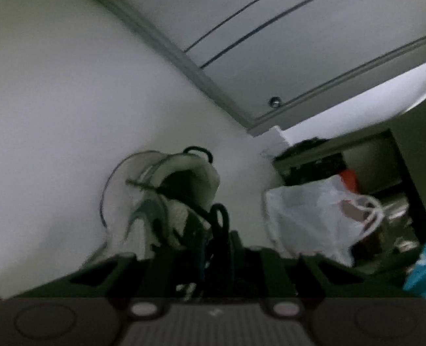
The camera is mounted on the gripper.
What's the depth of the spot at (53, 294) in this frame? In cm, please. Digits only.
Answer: 5.6
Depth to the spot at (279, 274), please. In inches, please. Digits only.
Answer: 3.1
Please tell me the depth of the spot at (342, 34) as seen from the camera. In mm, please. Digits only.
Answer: 426
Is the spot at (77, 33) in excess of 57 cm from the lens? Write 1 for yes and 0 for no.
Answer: 0
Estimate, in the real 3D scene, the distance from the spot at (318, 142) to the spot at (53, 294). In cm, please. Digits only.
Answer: 72.7
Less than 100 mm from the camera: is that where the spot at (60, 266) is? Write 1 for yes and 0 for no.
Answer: 0
